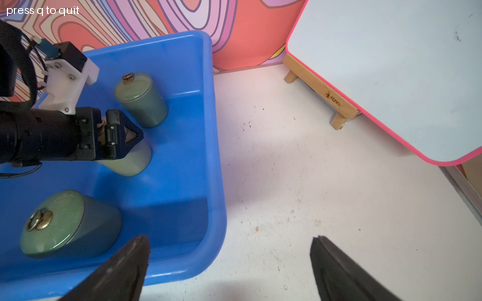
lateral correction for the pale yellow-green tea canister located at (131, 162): Left.
